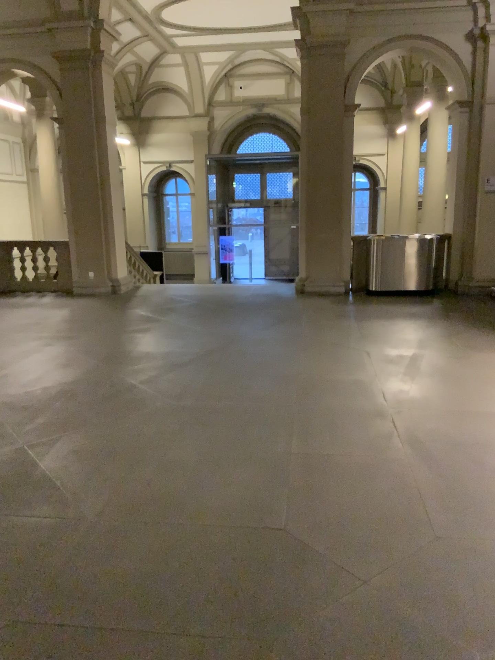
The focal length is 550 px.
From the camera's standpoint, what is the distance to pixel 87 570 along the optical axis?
7.97ft

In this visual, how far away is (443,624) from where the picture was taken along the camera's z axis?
6.84 ft

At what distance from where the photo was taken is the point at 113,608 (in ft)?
7.21

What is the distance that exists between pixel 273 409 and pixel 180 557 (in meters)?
1.91

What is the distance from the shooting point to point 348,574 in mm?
2365

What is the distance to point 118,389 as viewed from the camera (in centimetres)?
482

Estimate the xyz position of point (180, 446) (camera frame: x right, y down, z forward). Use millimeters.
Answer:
(-442, 825, 3686)

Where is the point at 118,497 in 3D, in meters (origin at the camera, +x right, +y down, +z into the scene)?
(-0.70, 0.96, 3.03)

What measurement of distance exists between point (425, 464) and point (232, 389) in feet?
6.28

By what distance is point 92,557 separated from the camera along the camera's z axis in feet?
8.26

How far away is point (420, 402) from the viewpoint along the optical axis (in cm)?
440

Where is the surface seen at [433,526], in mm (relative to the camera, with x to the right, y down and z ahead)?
(917, 998, 2705)

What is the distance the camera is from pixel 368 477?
3.21 metres

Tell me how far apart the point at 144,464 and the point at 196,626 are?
142cm

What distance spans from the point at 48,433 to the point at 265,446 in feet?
5.09

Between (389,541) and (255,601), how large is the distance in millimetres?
739

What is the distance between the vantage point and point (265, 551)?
2539 millimetres
